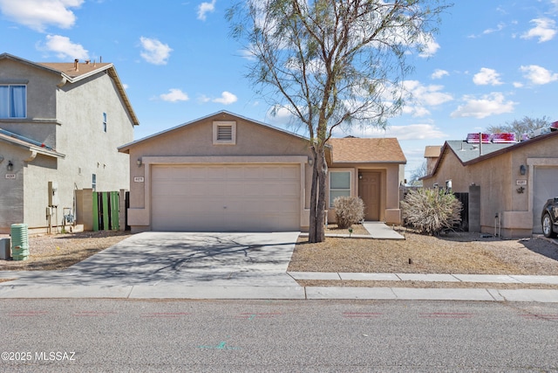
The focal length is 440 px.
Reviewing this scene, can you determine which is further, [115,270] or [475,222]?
[475,222]

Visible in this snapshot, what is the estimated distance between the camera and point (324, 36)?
11555 millimetres

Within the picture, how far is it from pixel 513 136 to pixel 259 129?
1481cm

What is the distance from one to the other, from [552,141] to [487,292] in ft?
28.8

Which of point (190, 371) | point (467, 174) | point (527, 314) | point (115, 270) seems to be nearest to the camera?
point (190, 371)

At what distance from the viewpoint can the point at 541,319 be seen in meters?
6.25

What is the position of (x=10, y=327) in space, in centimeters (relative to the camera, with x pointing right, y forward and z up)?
(-353, 573, -184)

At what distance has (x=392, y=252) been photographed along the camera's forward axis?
11.1 metres

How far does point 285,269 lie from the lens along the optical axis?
961cm

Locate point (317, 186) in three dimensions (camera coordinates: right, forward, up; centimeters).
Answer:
(123, 1387, 0)

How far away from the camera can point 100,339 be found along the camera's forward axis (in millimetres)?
5277

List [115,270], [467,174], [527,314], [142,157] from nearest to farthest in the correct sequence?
[527,314], [115,270], [142,157], [467,174]

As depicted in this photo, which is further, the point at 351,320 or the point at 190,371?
the point at 351,320

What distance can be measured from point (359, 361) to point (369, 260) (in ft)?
19.0

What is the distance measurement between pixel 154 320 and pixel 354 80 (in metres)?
7.95

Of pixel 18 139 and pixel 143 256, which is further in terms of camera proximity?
pixel 18 139

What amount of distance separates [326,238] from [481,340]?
784 centimetres

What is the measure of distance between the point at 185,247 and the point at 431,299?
22.6ft

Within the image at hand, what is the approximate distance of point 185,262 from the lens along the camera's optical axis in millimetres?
10305

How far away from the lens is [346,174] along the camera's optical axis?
18891 mm

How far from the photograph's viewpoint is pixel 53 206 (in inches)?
656

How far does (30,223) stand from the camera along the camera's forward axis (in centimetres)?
1555

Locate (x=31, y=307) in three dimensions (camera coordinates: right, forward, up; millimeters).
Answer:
(-3835, 6781, -1880)
